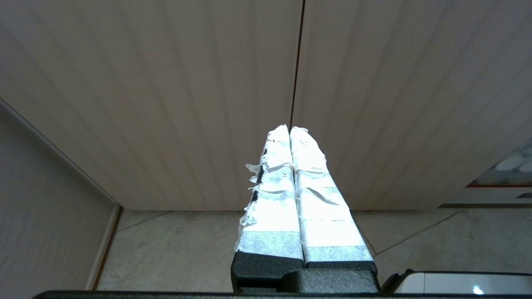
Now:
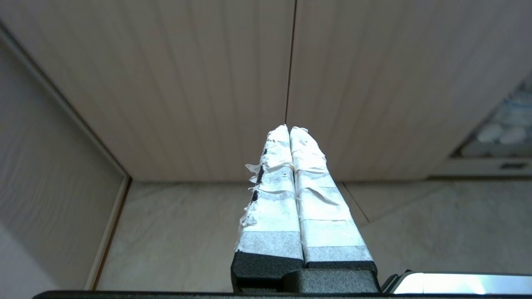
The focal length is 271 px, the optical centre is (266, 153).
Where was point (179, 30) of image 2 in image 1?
[165, 69]
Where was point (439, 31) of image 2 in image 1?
[466, 70]
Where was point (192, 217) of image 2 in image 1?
[187, 248]
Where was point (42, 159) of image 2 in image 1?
[17, 202]
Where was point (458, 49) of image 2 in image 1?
[486, 88]
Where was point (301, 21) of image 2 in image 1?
[307, 61]
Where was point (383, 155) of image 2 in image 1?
[393, 187]
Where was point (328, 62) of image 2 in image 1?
[336, 102]
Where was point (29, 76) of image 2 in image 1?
[0, 112]
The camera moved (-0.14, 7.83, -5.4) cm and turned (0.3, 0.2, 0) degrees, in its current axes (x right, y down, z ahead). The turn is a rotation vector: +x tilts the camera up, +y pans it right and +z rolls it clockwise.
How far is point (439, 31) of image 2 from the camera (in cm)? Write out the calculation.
In image 1: (466, 70)
Lens distortion: small
Without the rotation = (466, 70) rotated by (-0.3, -0.2, 0) degrees = (464, 72)
Shift in y = 72 − 31 = 41 px
Pixels from centre = 72 − 153 = -81 px
Depth = (focal length × move down − pixels from centre × move ahead) ÷ shift = (271 × 7.83 − (-81) × (-5.4)) ÷ 41 = (2121.93 − 437.4) ÷ 41 = 1684.53 ÷ 41 = 41.1 cm
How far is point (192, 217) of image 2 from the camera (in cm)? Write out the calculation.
In image 1: (187, 248)
Lens distortion: small
Without the rotation = (187, 248) rotated by (-0.3, -0.2, 0) degrees = (186, 250)
Shift in y = 250 − 217 = 33 px
Pixels from centre = 250 − 153 = 97 px
Depth = (focal length × move down − pixels from centre × move ahead) ÷ shift = (271 × 7.83 − 97 × (-5.4)) ÷ 33 = (2121.93 − (-523.8)) ÷ 33 = 2645.73 ÷ 33 = 80.2 cm
